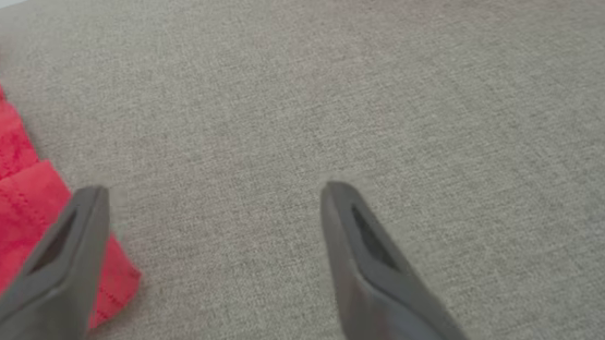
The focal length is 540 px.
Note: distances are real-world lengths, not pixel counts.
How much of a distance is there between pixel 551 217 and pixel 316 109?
9.6 centimetres

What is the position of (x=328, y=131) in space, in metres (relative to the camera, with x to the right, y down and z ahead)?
(0.010, -0.015, 0.214)

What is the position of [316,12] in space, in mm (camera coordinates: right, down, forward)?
(7, -84, 287)

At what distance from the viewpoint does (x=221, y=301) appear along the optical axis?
0.537 ft

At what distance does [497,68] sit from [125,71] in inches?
6.85

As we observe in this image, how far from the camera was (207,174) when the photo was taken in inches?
7.98

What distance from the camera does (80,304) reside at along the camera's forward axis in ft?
0.275

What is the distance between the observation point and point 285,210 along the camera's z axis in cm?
18.7

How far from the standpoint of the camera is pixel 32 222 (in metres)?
0.175

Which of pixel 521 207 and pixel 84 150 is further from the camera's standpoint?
pixel 84 150

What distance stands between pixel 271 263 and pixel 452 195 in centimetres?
6.5

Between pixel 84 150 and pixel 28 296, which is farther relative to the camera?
pixel 84 150

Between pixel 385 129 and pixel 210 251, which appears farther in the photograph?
pixel 385 129

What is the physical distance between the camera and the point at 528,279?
0.161 meters

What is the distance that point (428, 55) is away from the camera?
246mm

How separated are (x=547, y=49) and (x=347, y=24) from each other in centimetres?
9.1

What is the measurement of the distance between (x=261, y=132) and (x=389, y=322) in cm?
14.5

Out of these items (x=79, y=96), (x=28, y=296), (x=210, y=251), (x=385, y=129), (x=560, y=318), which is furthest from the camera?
(x=79, y=96)

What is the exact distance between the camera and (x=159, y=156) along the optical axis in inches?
8.37

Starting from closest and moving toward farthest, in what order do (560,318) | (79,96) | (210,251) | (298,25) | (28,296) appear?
(28,296) → (560,318) → (210,251) → (79,96) → (298,25)

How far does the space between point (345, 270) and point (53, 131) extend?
0.612 feet

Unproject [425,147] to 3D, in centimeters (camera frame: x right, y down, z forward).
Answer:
(4.5, -0.8, 20.4)

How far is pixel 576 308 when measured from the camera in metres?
0.154
